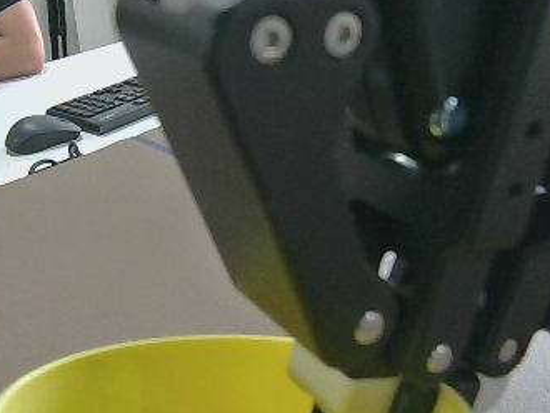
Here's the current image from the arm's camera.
What distance is the point at (360,10) from the camera at? A rough figure will do. Tell me briefly. Maybe 104 mm.
What distance is the point at (22,152) from the camera at? A rough figure will do. Tell me briefly. Maybe 1055 mm.
What distance is the point at (452,270) from the camera at? A rough figure will do. Tell me briefly. Maybe 132 mm.
What distance is the point at (264,154) from the camera at? A rough figure will do. Tell me briefly. Maybe 106 mm.
What distance is the point at (79,303) from the camera at? A rough figure will do. Tell me briefly. Maybe 550 mm.
